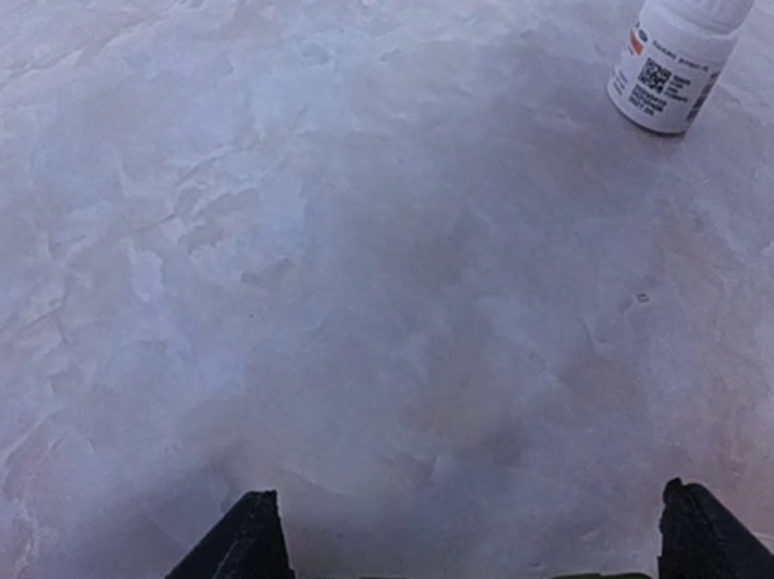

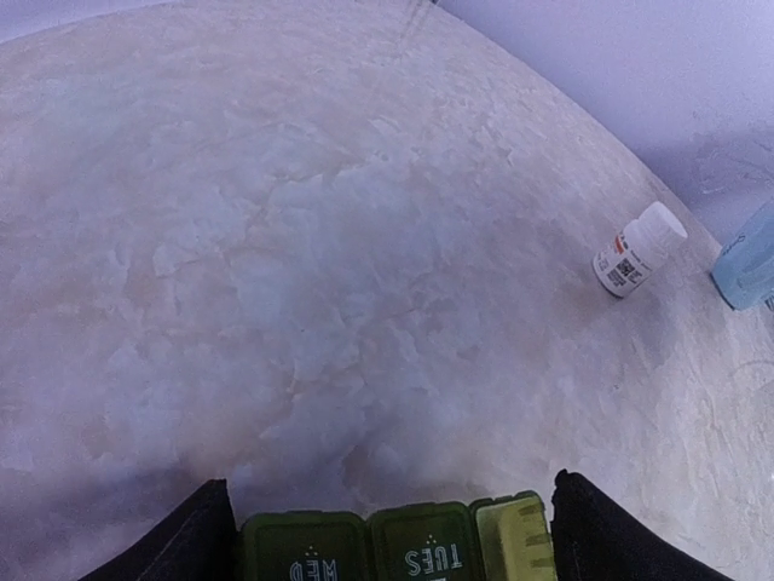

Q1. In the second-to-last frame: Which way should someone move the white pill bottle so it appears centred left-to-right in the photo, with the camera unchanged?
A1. left

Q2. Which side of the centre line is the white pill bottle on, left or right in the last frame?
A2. right

